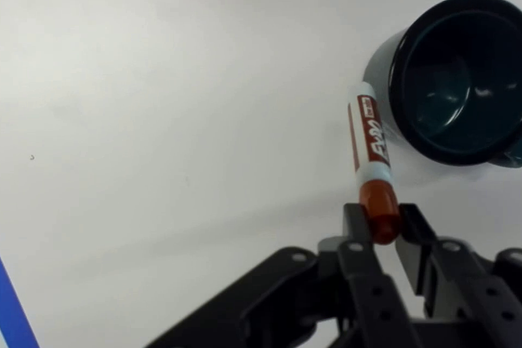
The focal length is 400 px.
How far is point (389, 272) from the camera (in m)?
0.365
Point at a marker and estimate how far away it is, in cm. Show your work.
Position in the image: (372, 164)
Edges: (355, 167), (388, 160)
Apparent size = √((388 - 355)² + (167 - 160)²) = 34 px
Physical size ≈ 1.6 cm
Depth = focal length × physical size / apparent size = 400 × 1.6 / 34 = 18.8 cm
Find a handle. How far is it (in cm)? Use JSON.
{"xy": [516, 156], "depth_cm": 27.4}
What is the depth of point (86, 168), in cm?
31.8
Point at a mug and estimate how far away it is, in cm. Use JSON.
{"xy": [456, 74], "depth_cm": 32.3}
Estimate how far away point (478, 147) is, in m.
0.256
